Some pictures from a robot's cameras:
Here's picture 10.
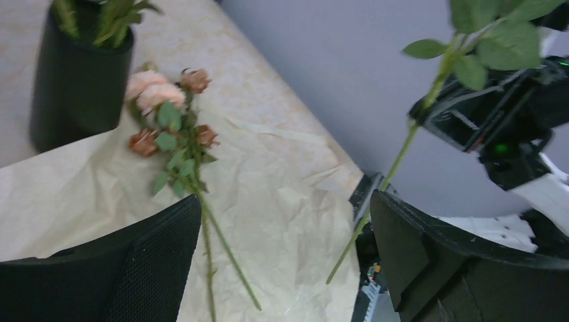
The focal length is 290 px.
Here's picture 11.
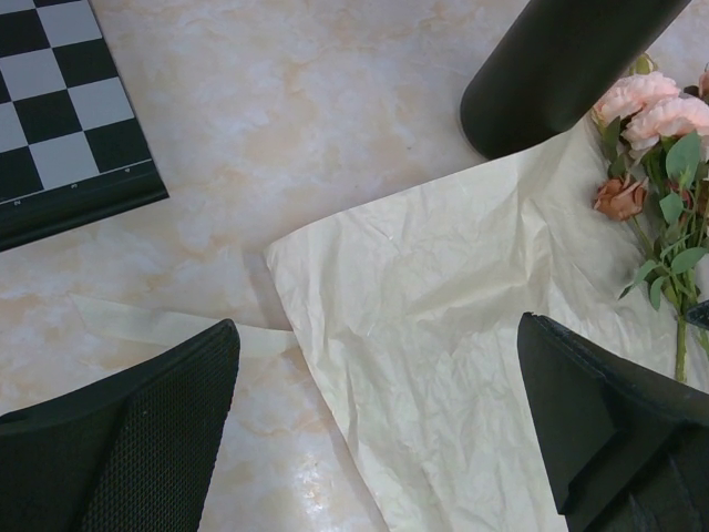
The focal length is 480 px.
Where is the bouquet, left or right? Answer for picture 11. right
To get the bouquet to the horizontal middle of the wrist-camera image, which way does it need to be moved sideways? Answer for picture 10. right
